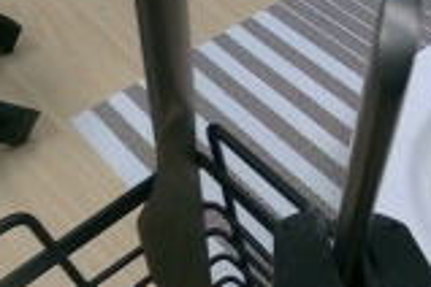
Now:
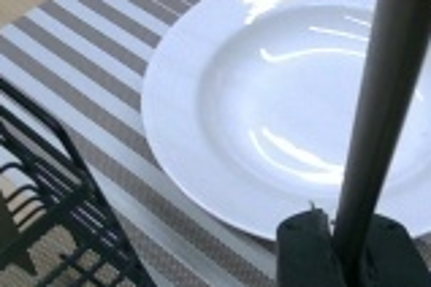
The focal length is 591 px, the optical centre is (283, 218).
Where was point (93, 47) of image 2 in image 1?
[273, 92]
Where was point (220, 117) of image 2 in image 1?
out of view
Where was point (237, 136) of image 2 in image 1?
out of view
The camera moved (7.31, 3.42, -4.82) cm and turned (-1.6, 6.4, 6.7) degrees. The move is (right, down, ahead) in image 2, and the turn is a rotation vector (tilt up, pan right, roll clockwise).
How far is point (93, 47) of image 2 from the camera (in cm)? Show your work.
Same point in image 1: (273, 92)
Lens distortion: small
Corrected for the turn = (273, 92) rotated by (1.6, -6.4, -6.7) degrees = (191, 79)
Disparity in x = 191 - 93 = 98 px
Pixels from centre = 191 - 283 = -92 px
Depth = (focal length * move right - pixels from centre * move ahead) / disparity = (591 * 7.31 - (-92) * (-4.82)) / 98 = (4320.21 - 443.44) / 98 = 3876.77 / 98 = 39.6 cm
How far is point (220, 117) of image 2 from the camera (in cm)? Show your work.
Same point in image 1: out of view, so can't triangulate
Estimated depth: about 34.0 cm
